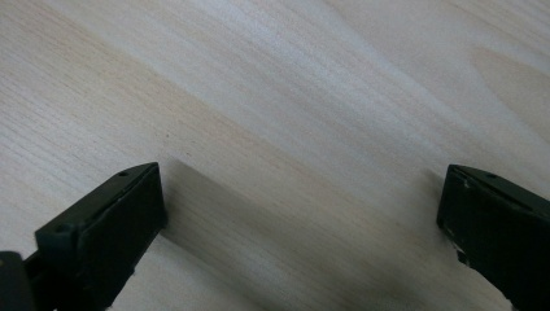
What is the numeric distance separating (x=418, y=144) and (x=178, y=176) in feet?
0.273

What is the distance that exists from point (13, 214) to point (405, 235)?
0.444ft

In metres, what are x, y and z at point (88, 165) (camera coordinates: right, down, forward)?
(-0.065, 0.003, 0.098)

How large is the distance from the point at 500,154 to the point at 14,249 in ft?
0.560

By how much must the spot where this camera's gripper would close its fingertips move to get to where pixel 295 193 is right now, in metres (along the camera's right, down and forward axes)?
(-0.002, 0.007, -0.016)

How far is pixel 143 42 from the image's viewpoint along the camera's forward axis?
0.324 feet

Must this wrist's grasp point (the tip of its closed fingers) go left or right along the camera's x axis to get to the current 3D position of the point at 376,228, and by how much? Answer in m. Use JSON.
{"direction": "right", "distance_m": 0.026}

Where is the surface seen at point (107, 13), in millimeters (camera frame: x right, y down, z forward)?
(-59, -50, 99)

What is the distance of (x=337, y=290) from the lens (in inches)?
3.75

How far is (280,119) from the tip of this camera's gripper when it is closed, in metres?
0.025

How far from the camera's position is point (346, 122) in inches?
3.82

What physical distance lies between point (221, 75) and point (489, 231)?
8.9 cm

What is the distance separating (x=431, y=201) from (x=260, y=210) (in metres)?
0.058

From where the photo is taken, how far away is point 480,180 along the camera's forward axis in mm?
71

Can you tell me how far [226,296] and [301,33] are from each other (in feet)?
0.310

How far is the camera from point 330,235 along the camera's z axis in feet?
0.314

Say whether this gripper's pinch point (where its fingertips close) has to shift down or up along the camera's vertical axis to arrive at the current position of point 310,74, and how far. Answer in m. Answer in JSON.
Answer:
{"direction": "up", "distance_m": 0.035}

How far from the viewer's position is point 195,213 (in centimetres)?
9.7

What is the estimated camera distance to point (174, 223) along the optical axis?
9.7cm

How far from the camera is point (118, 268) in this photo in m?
0.064

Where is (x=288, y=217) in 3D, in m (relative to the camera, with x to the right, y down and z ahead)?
(0.005, 0.021, 0.096)

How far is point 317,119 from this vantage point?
0.097 metres
